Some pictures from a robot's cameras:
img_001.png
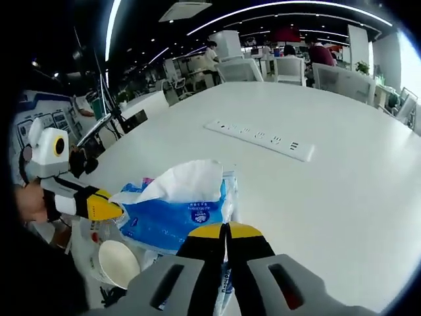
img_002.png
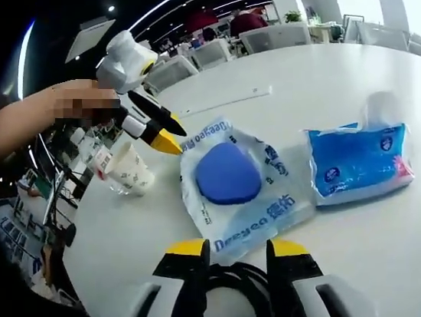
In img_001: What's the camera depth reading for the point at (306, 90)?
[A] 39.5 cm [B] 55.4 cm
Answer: B
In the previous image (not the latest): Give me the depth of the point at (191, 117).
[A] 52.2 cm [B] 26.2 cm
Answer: A
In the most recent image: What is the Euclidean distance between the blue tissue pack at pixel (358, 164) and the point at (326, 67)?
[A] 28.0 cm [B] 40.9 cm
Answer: B
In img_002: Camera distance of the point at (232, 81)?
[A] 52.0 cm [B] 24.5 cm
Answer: A
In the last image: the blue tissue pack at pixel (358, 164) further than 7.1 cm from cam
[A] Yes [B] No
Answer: A
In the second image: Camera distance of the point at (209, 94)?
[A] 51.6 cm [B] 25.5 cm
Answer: A
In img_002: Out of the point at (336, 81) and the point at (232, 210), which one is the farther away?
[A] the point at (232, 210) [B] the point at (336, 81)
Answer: B
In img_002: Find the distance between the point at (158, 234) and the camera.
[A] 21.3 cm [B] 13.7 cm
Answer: A
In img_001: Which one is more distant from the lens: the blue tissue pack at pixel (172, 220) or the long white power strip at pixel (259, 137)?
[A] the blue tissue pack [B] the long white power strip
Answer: B
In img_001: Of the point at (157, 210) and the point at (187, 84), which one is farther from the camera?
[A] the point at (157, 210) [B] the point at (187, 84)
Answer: B
